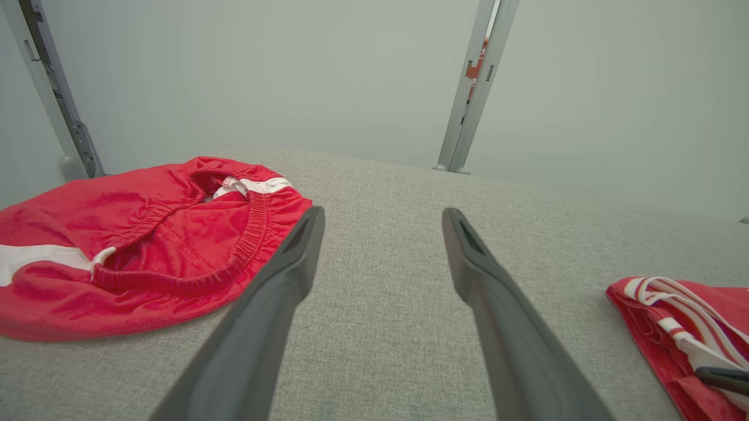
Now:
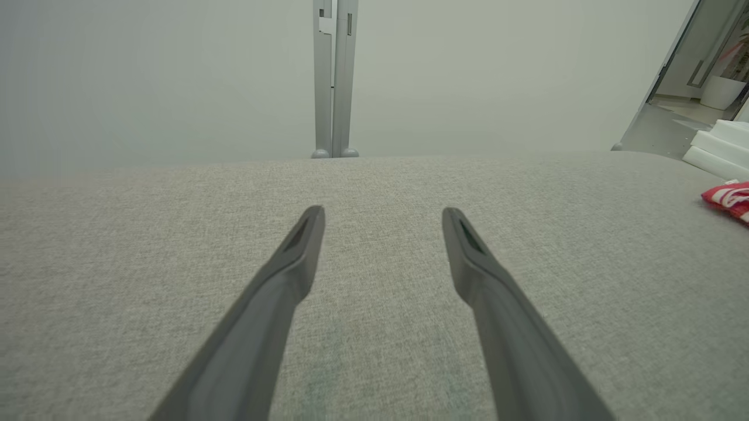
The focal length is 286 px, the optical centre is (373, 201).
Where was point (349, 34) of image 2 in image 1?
[487, 80]
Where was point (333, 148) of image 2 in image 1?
[450, 165]
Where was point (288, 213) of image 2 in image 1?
[445, 202]
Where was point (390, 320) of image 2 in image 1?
[506, 264]
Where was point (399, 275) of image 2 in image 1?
[512, 247]
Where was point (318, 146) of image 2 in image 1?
[439, 162]
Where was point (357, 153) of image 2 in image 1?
[469, 172]
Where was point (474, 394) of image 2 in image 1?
[547, 304]
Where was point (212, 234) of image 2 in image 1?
[407, 203]
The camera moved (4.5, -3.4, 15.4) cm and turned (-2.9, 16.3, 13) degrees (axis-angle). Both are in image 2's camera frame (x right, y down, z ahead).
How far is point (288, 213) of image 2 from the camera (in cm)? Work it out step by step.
Match in image 1: (445, 202)
Lens distortion: small
Without the rotation = (445, 202) rotated by (2.9, -16.3, -13) degrees = (360, 181)
Disparity in x = 360 − 288 = 72 px
Pixels from centre = 360 − 373 = -13 px
Depth = (focal length × move right − pixels from centre × move ahead) / disparity = (286 × 4.5 − (-13) × 15.4) / 72 = (1287 − (-200.2)) / 72 = 1487.2 / 72 = 20.7 cm
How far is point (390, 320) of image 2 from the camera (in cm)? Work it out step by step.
Match in image 1: (506, 264)
Lens distortion: small
Without the rotation = (506, 264) rotated by (2.9, -16.3, -13) degrees = (424, 224)
Disparity in y = 224 − 320 = -96 px
Pixels from centre = 224 − 201 = 23 px
Depth = (focal length × move down − pixels from centre × move ahead) / disparity = (286 × (-3.4) − 23 × 15.4) / (-96) = (-972.4 − 354.2) / (-96) = -1326.6 / (-96) = 13.8 cm
